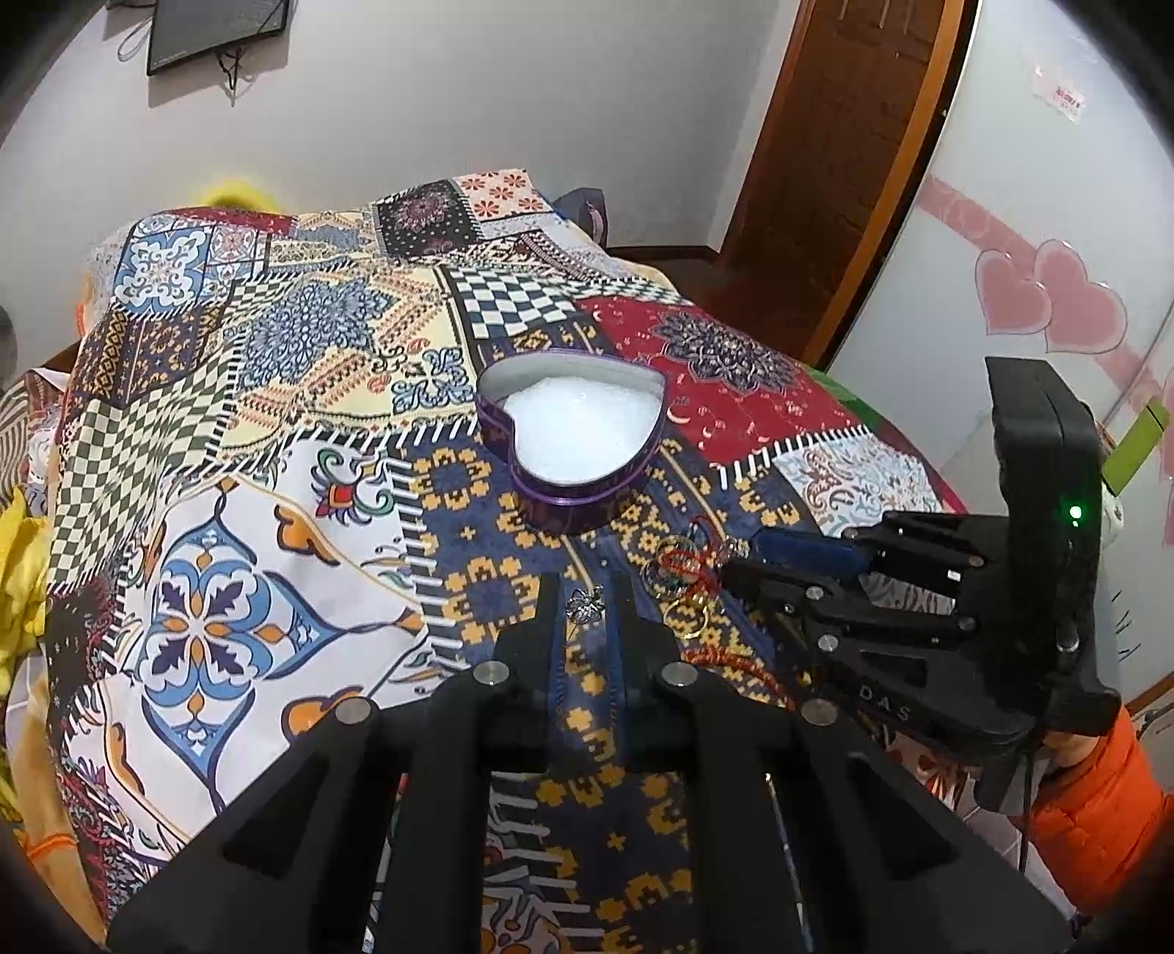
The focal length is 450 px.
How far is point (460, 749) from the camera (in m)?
0.058
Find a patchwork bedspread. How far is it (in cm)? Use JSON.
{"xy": [287, 525], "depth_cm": 16.3}
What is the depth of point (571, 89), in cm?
109.6
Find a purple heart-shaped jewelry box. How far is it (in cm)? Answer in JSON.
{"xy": [556, 508], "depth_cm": 19.4}
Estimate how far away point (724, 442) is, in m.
0.253
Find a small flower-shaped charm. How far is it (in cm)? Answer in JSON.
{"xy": [585, 607], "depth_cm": 18.2}
